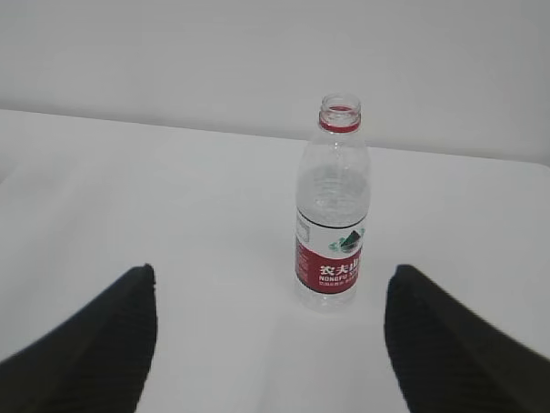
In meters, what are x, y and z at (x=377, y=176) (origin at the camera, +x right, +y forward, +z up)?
(0.142, 0.615, 0.042)

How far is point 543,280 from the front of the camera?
18.97 inches

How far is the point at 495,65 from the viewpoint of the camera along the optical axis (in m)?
0.569

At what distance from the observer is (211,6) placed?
1.903ft

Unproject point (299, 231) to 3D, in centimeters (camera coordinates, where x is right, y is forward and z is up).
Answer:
(2.2, 39.9, -2.2)

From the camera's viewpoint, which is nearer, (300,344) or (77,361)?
(77,361)

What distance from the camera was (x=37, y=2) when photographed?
0.622 metres

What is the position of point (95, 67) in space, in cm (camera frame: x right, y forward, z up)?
(-27.6, 68.2, 21.4)

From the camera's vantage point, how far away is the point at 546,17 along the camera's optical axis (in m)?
0.517

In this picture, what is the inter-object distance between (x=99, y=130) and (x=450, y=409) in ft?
2.326

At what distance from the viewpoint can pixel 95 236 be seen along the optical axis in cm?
53.9

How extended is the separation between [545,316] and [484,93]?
11.77 inches

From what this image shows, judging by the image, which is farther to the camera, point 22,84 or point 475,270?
point 22,84

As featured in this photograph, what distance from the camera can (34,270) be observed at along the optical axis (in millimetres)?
502

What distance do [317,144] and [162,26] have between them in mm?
386

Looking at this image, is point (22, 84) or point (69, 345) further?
point (22, 84)

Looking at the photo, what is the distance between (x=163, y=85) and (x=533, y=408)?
0.687 m

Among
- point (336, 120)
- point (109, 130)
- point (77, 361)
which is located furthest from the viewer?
point (109, 130)

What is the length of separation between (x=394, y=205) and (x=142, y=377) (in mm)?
503

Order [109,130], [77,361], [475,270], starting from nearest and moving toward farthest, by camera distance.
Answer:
[77,361] < [475,270] < [109,130]

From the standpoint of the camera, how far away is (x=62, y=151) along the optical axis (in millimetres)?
665

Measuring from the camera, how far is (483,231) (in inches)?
21.08

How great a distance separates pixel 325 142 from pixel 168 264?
10.14 inches
